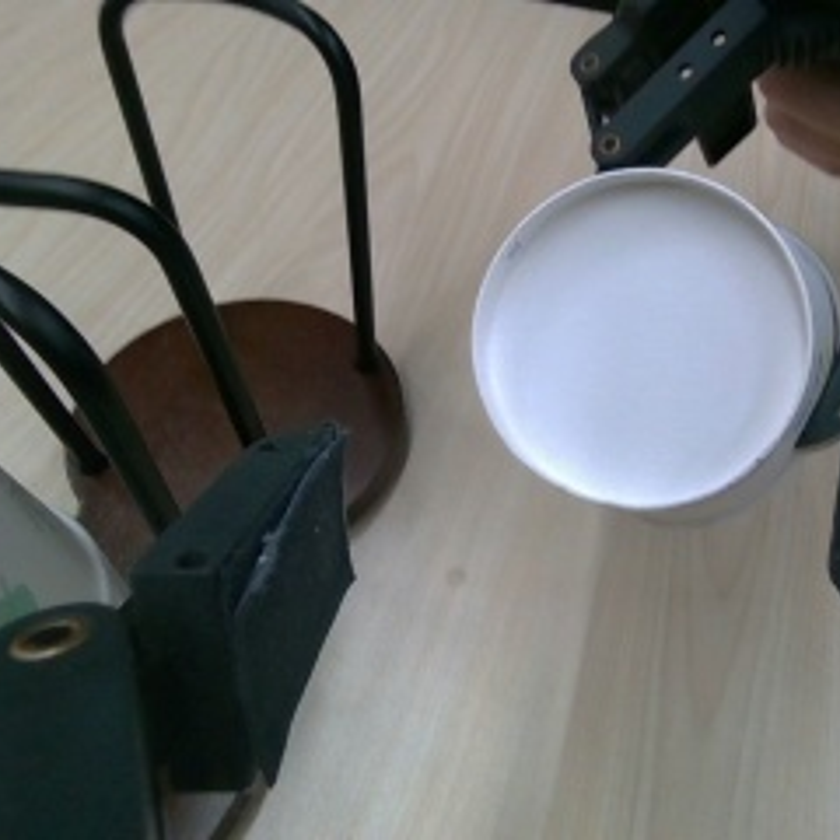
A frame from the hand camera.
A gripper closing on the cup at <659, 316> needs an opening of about 5 centimeters.
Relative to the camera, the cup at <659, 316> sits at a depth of 12 centimeters.
